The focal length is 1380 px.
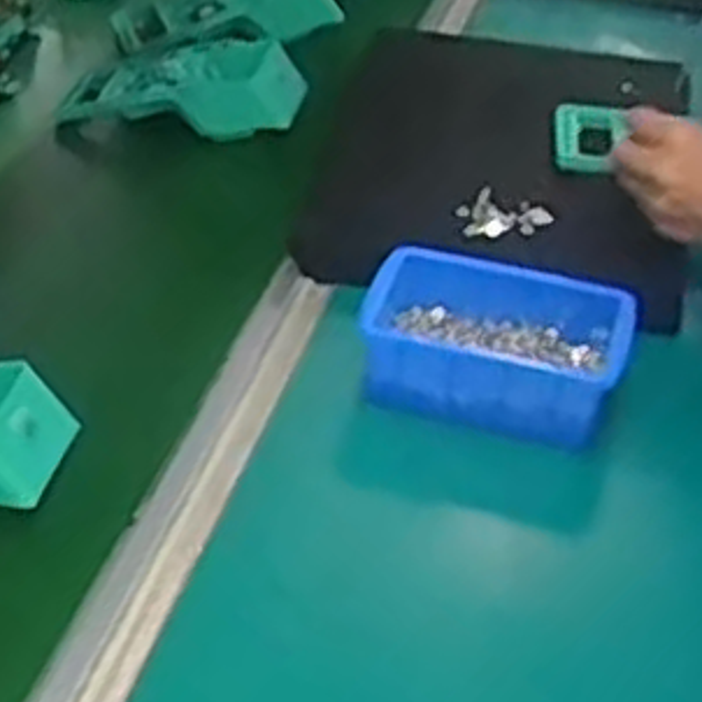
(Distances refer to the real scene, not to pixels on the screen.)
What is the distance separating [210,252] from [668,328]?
0.339m

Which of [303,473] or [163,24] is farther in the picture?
[163,24]

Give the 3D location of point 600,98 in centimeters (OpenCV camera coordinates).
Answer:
(17.6, -17.7, 105.0)

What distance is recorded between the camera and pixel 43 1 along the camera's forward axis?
4.195 feet

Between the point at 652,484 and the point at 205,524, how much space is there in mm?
246

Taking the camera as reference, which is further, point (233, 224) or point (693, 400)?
point (233, 224)

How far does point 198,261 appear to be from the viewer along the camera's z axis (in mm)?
1026

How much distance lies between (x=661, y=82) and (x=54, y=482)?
59.1cm

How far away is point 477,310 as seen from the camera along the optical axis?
862mm

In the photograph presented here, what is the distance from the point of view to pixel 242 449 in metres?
0.790

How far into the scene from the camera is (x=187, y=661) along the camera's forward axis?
0.653m

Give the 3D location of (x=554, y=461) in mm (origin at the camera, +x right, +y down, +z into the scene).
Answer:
(112, 62, 783)

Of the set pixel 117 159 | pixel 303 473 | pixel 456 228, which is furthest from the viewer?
pixel 117 159

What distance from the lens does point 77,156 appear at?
105.1 cm

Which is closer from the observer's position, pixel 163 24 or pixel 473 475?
pixel 473 475

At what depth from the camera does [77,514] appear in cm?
70.3

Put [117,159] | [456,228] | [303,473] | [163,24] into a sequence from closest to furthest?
[303,473] < [456,228] < [117,159] < [163,24]

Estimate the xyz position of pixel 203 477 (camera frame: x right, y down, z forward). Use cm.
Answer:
(-8.1, 7.0, 75.7)

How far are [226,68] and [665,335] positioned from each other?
408 mm

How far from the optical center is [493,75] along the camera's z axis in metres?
1.115

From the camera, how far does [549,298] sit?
0.849m

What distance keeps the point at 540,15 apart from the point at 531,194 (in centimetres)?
39.4

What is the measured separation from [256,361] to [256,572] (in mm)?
170
